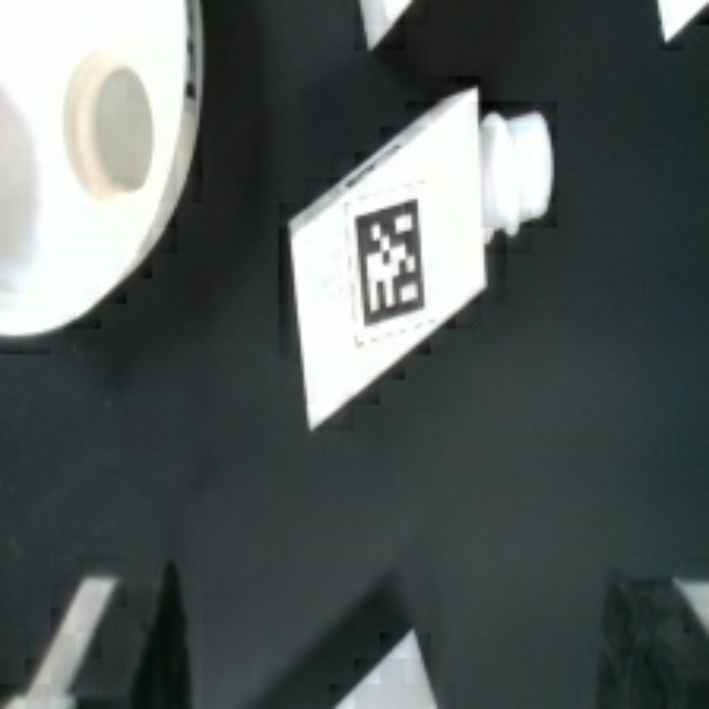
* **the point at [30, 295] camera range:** 16.1 cm.
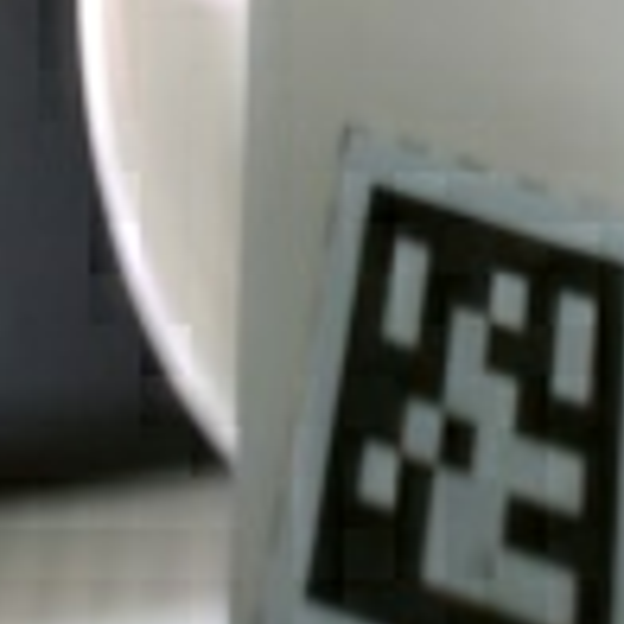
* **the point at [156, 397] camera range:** 19.1 cm.
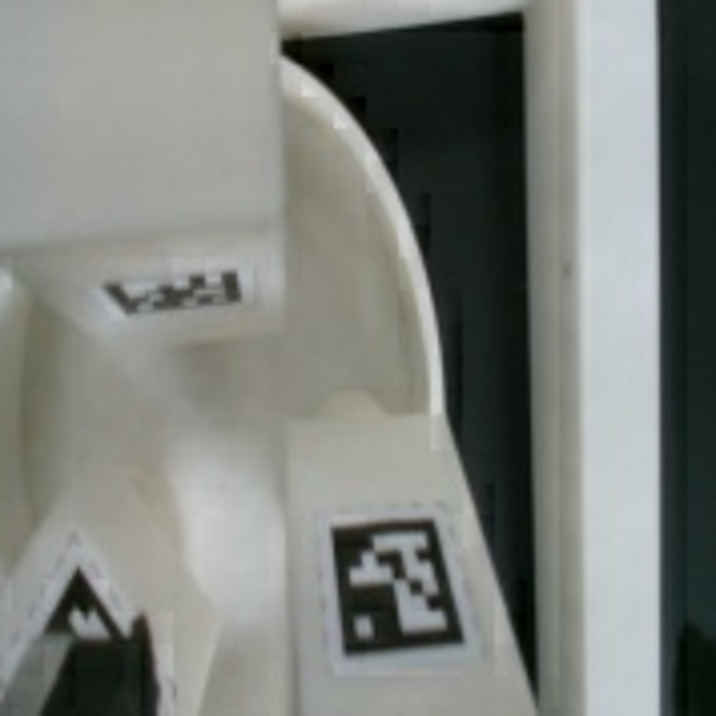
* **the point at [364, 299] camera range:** 16.4 cm.
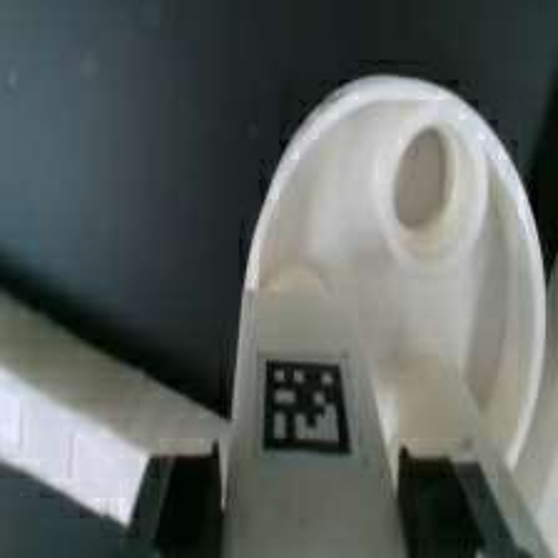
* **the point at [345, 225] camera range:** 15.3 cm.
